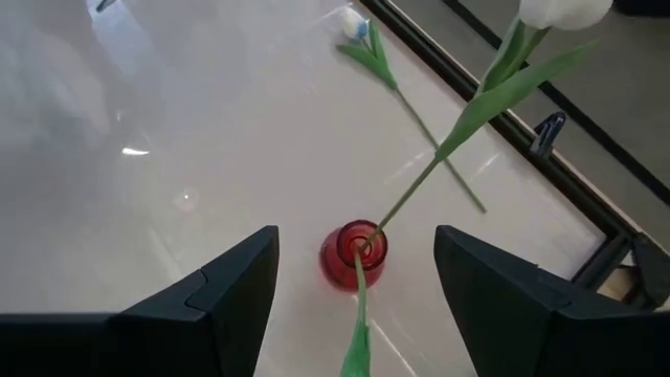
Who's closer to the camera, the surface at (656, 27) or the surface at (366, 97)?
The surface at (366, 97)
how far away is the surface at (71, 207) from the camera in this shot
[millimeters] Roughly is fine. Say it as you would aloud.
Three hundred eighty-nine millimetres
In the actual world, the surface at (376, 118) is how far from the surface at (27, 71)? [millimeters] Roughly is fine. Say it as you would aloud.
Four hundred seventy-three millimetres
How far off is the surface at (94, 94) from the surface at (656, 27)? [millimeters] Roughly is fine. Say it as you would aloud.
Two thousand four hundred thirty-seven millimetres
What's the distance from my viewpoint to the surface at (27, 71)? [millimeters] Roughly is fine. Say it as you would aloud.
Four hundred fifty millimetres
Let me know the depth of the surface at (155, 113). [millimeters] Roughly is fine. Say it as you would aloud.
Four hundred thirty-nine millimetres
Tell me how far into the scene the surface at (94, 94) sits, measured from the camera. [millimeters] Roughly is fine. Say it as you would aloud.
Four hundred forty-three millimetres
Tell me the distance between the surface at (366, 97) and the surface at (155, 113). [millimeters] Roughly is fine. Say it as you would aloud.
Two hundred eighty-one millimetres
